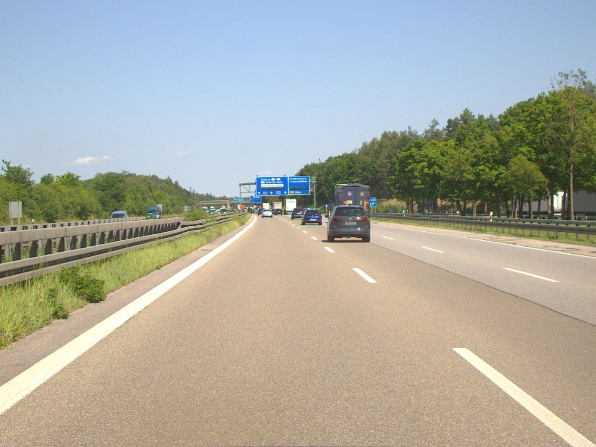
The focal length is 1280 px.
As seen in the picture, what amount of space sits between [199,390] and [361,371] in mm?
1935

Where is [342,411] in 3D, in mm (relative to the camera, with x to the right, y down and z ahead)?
(320, 1351, 9218)

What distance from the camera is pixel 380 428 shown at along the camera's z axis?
8551 mm

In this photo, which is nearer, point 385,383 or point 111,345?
point 385,383

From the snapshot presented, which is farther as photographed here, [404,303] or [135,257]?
[135,257]

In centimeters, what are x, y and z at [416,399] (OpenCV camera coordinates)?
(92, 137, 997)

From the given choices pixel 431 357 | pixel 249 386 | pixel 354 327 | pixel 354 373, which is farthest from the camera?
pixel 354 327

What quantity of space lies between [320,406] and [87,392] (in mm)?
1958

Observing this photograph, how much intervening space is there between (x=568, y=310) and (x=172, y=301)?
5.90 meters

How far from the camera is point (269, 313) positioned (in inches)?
686

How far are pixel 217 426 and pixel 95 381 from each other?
238 centimetres

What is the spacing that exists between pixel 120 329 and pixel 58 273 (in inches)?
131

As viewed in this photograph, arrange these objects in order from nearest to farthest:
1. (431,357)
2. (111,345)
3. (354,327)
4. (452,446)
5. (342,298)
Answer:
(452,446) → (431,357) → (111,345) → (354,327) → (342,298)

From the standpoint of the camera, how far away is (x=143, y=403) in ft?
31.1

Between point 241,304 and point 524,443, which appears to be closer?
point 524,443

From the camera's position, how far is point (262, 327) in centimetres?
1542

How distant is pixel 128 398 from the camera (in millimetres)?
9783

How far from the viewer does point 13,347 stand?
13275 mm

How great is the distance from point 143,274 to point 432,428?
17.3 m

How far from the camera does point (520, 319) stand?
1683 cm

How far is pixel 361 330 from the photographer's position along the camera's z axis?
49.8 feet

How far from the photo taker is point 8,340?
44.0 feet

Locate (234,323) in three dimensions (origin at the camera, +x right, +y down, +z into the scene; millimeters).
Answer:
(-796, 1245, 15935)
